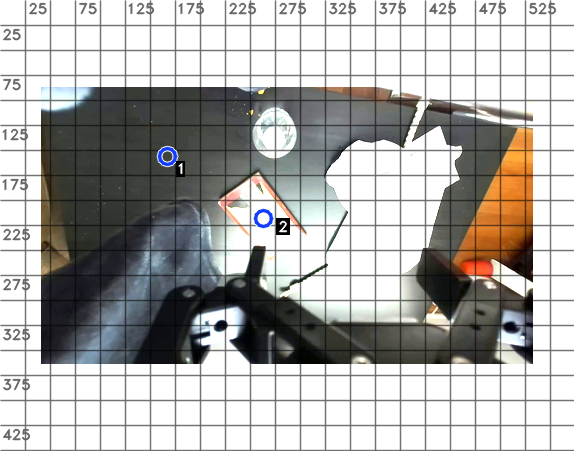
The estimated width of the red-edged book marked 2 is 11.3cm.
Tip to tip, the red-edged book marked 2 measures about 19.3cm.
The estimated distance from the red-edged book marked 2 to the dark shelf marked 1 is 23.6cm.
